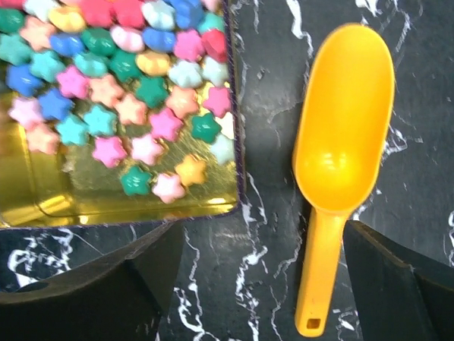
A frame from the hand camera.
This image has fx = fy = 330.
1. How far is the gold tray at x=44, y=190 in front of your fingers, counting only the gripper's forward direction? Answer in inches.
Roughly 3.3 in.
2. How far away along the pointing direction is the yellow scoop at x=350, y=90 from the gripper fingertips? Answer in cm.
It's 10.6 cm.
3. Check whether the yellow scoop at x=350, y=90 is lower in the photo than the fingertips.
No.
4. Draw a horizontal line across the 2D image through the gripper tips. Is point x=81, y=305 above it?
No.
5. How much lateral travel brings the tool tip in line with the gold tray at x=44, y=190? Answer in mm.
Just about 173 mm left.
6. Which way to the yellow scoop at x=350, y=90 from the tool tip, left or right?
The answer is right.
